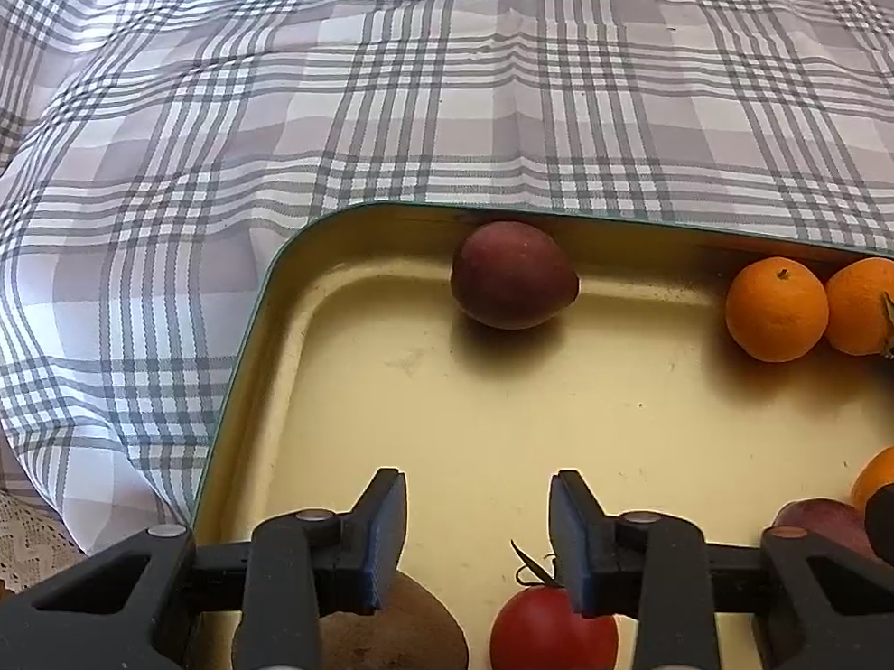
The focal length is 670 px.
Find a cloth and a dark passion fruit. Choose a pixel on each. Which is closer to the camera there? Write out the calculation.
Cloth: pixel (476, 102), depth ≈ 29.9 cm
Dark passion fruit: pixel (514, 275), depth ≈ 22.2 cm
Depths: 22.2 < 29.9
Closer: dark passion fruit
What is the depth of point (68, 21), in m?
0.364
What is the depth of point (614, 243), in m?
0.241
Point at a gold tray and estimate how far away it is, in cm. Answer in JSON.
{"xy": [295, 319], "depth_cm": 23.6}
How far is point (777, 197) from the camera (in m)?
0.258
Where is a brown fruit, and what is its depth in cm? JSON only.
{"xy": [395, 630], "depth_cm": 15.0}
